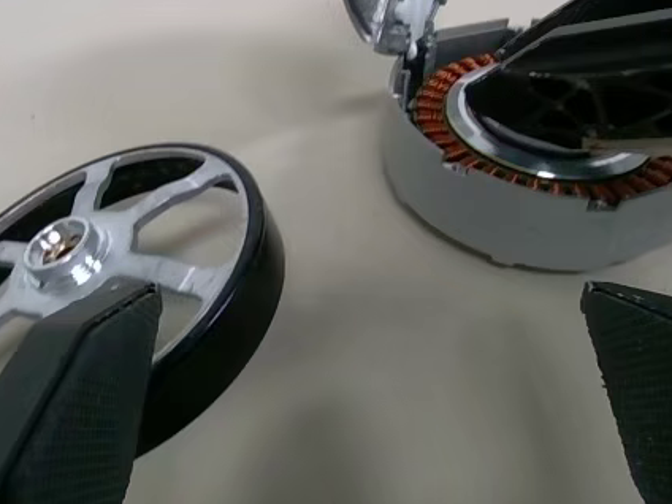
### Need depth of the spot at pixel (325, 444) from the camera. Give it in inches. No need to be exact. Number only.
5

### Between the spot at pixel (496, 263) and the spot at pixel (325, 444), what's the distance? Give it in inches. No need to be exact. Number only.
3

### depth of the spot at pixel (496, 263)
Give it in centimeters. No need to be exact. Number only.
17

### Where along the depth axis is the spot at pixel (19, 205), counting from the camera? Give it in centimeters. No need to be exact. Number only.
15

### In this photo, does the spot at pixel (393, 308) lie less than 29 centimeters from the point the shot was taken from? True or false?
true

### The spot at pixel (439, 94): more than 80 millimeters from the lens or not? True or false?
true

